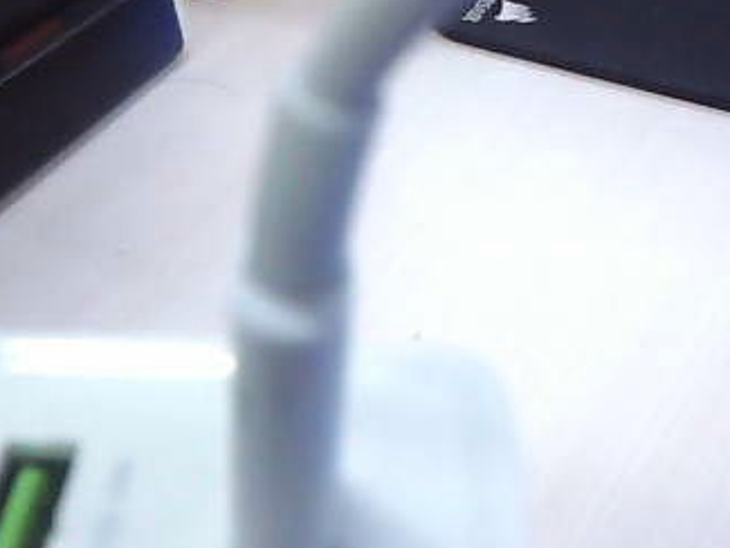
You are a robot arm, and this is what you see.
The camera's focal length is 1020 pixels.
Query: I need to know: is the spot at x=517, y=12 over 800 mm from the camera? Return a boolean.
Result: false
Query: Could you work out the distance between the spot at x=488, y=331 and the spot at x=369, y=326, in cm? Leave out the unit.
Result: 2.7
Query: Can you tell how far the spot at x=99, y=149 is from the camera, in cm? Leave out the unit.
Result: 26.8
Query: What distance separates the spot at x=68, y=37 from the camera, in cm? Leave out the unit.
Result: 25.9
